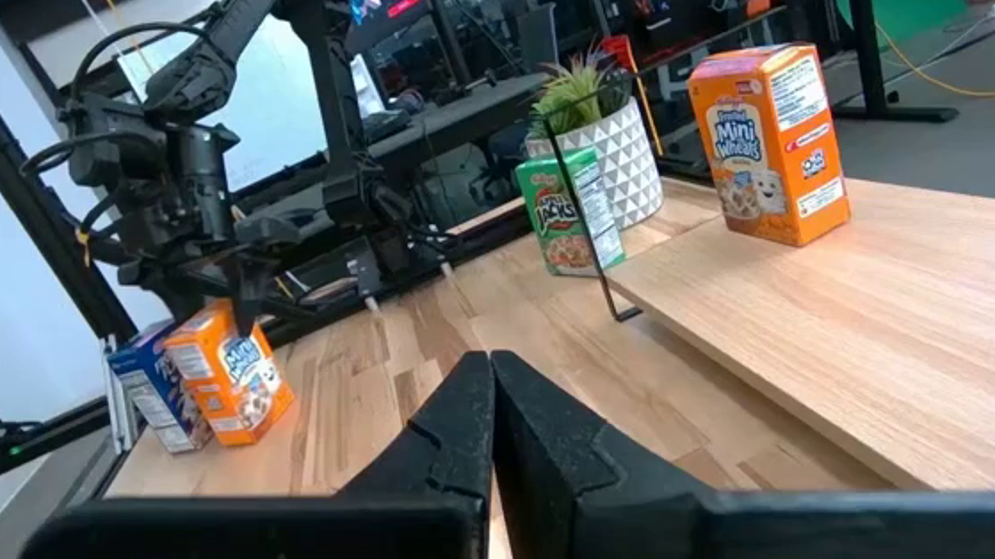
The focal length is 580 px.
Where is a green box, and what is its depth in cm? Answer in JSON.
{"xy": [558, 226], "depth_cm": 58.8}
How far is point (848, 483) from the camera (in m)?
0.270
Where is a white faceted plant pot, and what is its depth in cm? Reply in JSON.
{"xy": [616, 134], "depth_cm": 62.0}
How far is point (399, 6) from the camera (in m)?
2.261
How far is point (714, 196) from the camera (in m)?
0.635
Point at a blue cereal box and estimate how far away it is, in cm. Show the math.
Pixel: (146, 372)
Opposite edges: (138, 335), (178, 451)
Span in pixels = sqrt((178 - 138)**2 + (451 - 335)**2) = 123 px
Physical span ~ 12.8 cm
Distance = focal length * physical span / span in pixels = 580 * 12.8 / 123 = 60.4 cm
